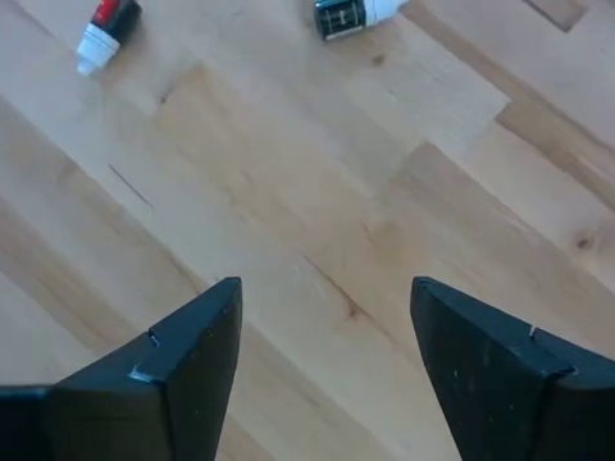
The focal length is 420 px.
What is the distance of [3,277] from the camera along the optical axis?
0.23 metres

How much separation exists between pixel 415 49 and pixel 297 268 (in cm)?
13.1

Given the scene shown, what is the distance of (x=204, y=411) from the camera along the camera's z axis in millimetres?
75

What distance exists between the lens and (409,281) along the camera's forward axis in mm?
216

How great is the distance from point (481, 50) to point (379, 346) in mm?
163

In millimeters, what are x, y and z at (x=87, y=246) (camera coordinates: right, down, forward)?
(-122, 9, 228)

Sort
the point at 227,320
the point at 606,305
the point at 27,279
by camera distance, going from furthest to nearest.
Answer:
the point at 27,279
the point at 606,305
the point at 227,320

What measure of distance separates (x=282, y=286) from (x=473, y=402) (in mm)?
149

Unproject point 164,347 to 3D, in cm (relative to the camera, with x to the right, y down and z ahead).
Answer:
(-2.4, 1.9, 6.8)

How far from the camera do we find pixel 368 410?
8.44 inches

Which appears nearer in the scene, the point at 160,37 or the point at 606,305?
the point at 606,305

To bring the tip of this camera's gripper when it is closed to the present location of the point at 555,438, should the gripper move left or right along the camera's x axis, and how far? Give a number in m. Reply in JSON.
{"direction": "right", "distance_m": 0.026}

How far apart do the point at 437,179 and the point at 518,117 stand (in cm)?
5.2

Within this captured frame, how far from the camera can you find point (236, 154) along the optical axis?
0.737 feet

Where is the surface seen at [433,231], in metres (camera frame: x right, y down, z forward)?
(0.065, 0.000, 0.216)

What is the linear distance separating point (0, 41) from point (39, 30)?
2.5cm

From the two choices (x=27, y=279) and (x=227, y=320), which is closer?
(x=227, y=320)

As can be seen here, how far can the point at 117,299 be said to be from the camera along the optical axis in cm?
22.6

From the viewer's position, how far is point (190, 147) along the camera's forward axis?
8.92 inches

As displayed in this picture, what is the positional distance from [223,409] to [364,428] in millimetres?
148

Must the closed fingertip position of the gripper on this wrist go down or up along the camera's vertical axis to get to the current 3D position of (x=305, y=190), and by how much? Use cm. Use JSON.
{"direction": "up", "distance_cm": 4.0}

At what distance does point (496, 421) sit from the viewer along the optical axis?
7.1 centimetres

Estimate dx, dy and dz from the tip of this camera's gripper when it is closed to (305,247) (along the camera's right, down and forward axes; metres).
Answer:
(-0.009, -0.009, 0.111)

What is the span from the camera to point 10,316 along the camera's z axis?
229 millimetres

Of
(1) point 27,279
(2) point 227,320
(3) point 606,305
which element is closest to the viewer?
(2) point 227,320

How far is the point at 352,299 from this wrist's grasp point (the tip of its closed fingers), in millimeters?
110
